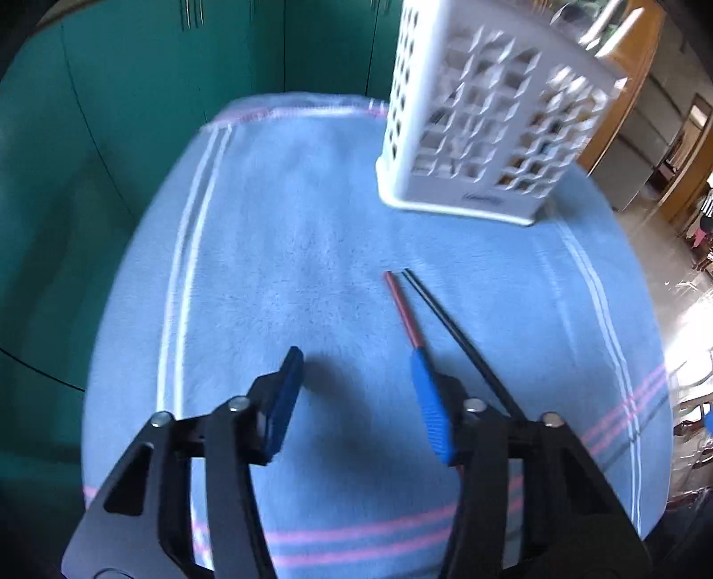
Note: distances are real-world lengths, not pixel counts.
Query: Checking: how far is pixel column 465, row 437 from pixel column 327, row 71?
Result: 1438 mm.
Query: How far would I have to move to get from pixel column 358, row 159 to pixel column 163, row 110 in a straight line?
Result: 545 mm.
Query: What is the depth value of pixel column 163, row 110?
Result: 398 mm.
